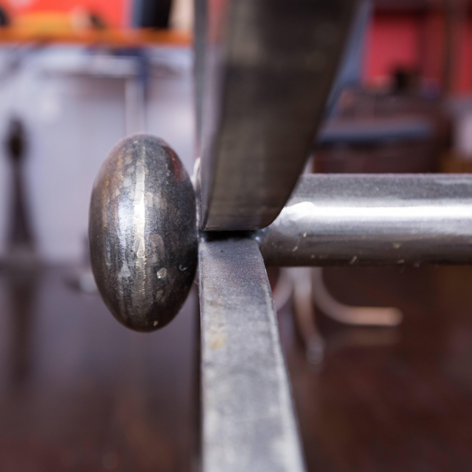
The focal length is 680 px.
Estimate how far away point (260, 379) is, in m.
0.153
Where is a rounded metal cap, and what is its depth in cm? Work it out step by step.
Position in the image: (142, 233)
Endpoints: (141, 134), (145, 331)
Size in the image = sqrt((145 - 141)**2 + (331 - 134)**2) = 197 px
Actual size ~ 5.0 cm
Depth = focal length * actual size / size in the image = 680 * 5.0 / 197 = 17.3 cm
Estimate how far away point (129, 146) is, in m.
0.174
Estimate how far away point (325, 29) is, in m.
0.144
